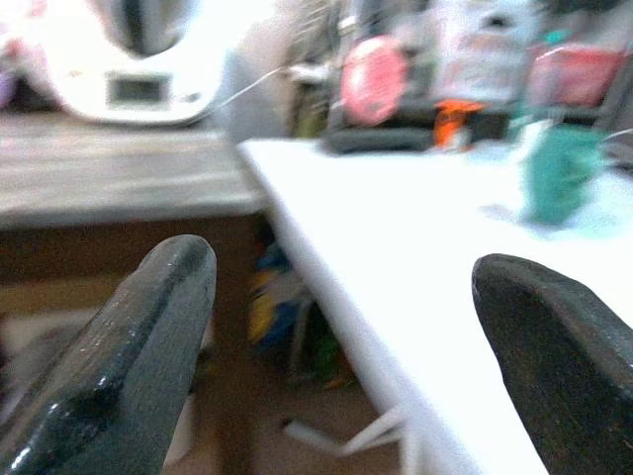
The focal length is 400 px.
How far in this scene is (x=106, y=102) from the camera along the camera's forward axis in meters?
0.704

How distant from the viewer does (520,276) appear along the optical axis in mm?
82

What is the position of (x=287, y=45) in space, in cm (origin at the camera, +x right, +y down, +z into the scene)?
(-8.5, -50.7, 105.1)

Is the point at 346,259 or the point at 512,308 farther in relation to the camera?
the point at 346,259

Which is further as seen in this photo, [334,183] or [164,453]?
[334,183]

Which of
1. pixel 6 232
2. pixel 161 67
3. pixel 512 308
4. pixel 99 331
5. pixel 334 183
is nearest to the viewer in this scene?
pixel 99 331

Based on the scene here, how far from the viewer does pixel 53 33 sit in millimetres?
720

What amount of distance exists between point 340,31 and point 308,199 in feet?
1.515

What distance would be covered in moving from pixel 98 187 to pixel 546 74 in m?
0.918

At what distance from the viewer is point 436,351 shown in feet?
0.727

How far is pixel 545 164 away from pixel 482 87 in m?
0.554

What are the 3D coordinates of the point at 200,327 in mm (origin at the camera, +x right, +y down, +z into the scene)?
(-27, 21, 91)

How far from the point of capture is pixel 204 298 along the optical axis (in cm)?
9.2

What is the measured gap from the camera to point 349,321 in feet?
0.917

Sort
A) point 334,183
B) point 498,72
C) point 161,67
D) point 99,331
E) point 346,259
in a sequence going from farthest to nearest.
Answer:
point 498,72
point 161,67
point 334,183
point 346,259
point 99,331

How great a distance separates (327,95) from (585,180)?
0.566 meters

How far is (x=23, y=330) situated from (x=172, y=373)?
3.425 ft

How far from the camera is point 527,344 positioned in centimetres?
7.7

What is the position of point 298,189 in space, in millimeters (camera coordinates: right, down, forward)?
(-26, -56, 482)

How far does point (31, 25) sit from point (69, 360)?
3.418 ft

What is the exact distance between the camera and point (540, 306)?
0.073m

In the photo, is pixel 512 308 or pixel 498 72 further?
pixel 498 72

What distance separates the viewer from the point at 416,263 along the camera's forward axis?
0.322 meters
